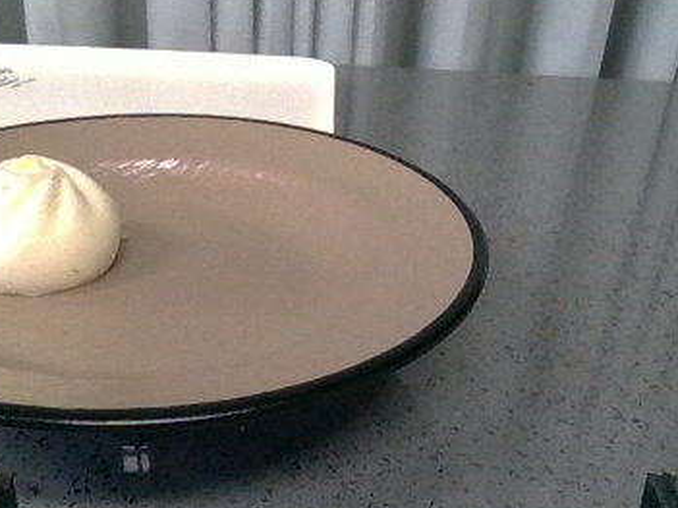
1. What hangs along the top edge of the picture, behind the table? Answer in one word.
Curtain
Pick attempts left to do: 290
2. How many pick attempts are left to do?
There are 290 pick attempts left to do.
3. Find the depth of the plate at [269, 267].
approximately 28.0 centimetres
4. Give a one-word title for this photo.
Dumpling
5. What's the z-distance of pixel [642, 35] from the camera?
approximately 70.6 centimetres
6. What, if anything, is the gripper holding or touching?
The gripper isn't holding or touching anything.
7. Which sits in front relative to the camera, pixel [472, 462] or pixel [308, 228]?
pixel [472, 462]
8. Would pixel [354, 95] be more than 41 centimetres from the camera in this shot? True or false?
true
